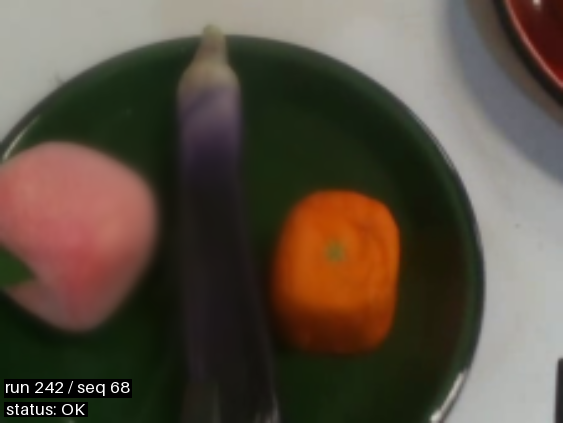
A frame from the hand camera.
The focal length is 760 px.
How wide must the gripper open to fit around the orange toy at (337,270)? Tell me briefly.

Best guess: 5.1 centimeters.

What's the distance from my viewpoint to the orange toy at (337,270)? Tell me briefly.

Depth: 30.3 centimeters.

